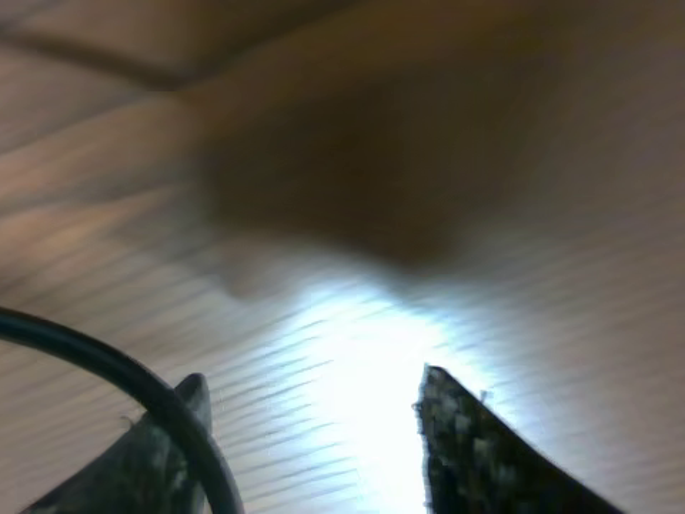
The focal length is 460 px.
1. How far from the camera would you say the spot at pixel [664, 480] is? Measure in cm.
13.1 cm
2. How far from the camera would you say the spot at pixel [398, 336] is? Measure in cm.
12.2 cm
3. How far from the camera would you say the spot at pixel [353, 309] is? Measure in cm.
12.1 cm
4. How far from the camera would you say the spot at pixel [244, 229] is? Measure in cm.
11.6 cm
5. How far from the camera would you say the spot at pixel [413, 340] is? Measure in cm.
12.3 cm
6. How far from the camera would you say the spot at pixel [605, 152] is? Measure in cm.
10.7 cm
